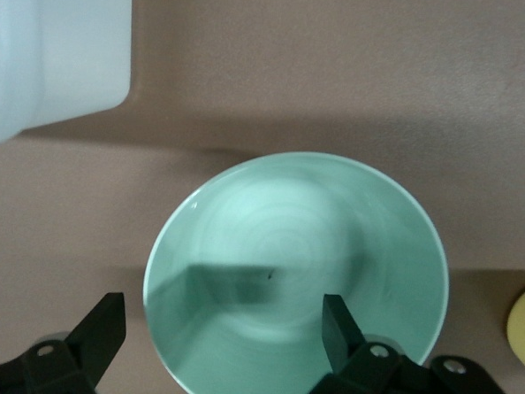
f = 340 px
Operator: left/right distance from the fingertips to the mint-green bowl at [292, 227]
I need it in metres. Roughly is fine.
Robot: right by 0.03 m
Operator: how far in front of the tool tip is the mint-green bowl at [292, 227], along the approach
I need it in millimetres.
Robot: 11 mm
